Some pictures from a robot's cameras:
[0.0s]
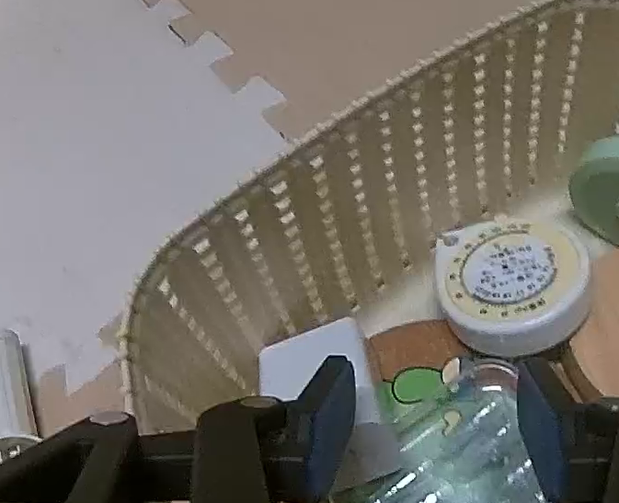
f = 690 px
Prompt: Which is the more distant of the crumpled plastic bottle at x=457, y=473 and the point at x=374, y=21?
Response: the point at x=374, y=21

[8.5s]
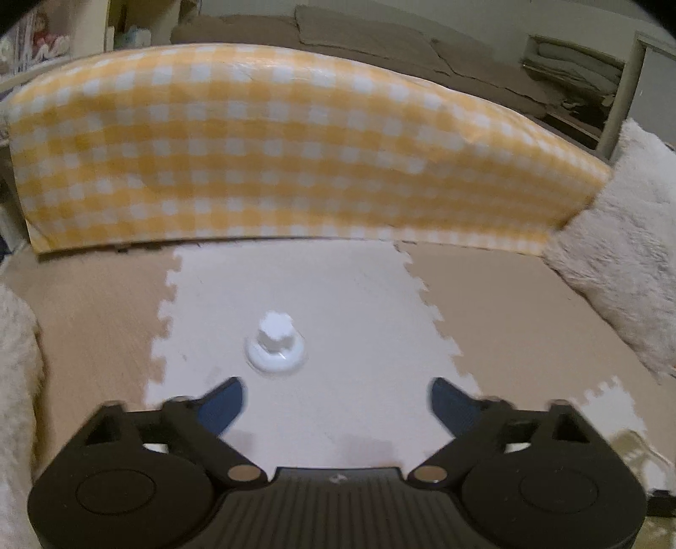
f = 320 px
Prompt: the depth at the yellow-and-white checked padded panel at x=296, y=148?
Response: approximately 293 mm

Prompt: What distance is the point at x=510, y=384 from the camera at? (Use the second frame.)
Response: approximately 292 mm

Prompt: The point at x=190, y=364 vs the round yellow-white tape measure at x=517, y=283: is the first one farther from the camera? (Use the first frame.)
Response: no

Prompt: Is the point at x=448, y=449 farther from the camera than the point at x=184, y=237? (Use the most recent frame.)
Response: no

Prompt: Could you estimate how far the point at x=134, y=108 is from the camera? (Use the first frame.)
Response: approximately 330 mm

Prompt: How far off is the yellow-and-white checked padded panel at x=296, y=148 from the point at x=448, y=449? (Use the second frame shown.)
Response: approximately 307 mm

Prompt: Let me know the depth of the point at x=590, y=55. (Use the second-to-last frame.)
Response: approximately 209 mm

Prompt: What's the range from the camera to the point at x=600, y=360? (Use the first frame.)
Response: approximately 209 mm

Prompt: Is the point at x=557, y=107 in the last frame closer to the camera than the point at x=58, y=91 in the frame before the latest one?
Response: no

